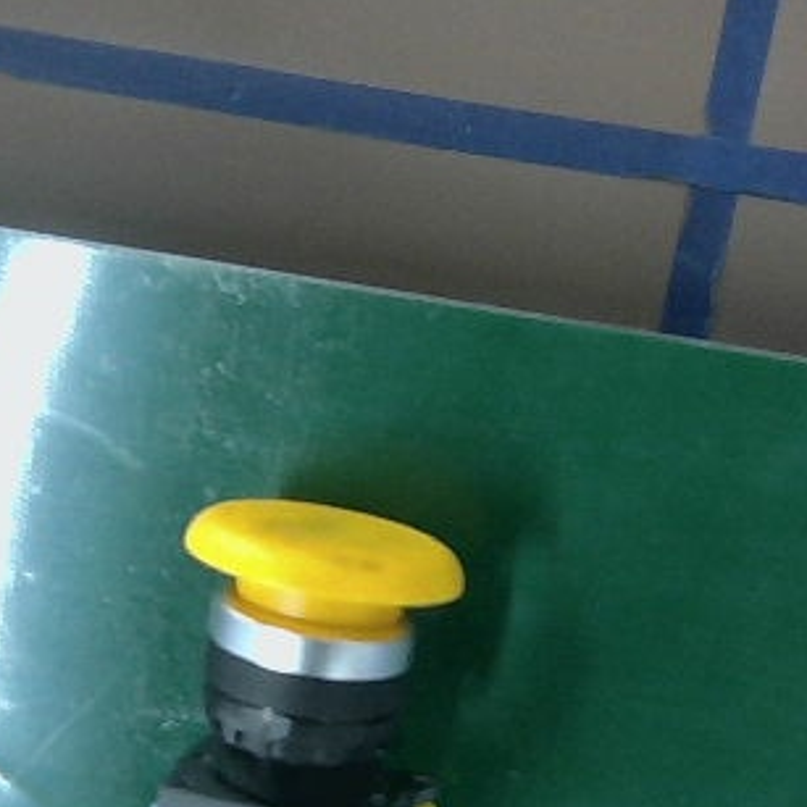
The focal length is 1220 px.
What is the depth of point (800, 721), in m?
0.186
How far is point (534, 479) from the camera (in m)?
0.186
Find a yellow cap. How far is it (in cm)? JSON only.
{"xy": [329, 571], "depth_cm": 16.3}
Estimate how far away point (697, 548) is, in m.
0.185
